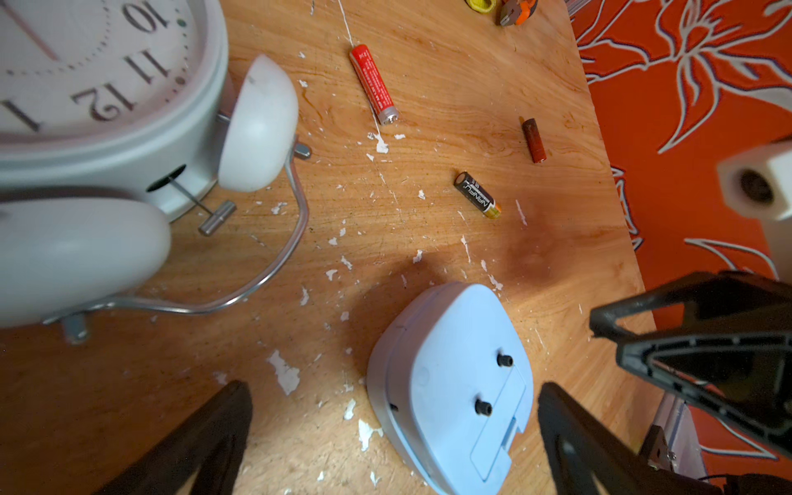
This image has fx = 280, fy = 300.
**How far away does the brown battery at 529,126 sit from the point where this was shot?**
Around 32.7 centimetres

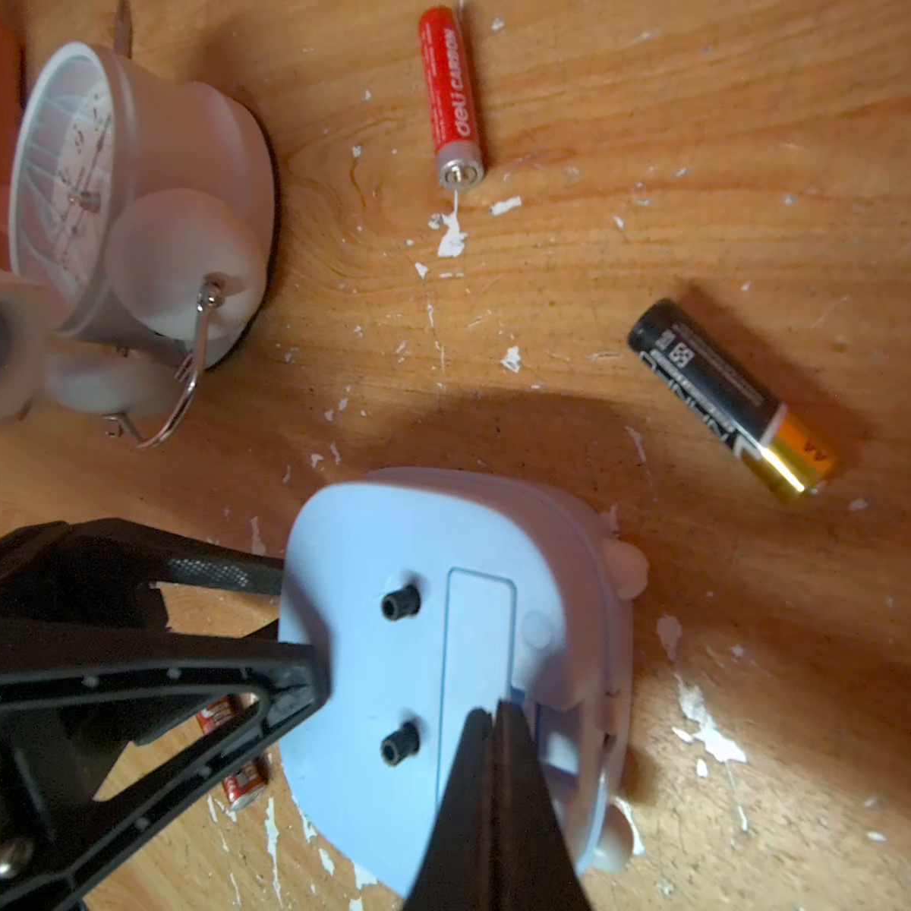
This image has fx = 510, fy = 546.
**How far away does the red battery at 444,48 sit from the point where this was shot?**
Around 15.0 centimetres

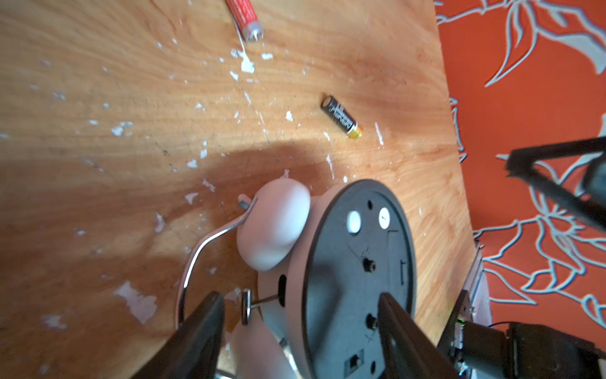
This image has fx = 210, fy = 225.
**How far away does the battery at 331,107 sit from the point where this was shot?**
Around 18.5 centimetres

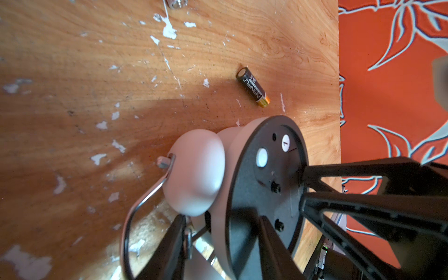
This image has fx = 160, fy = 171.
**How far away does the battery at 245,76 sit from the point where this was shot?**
Around 15.0 centimetres

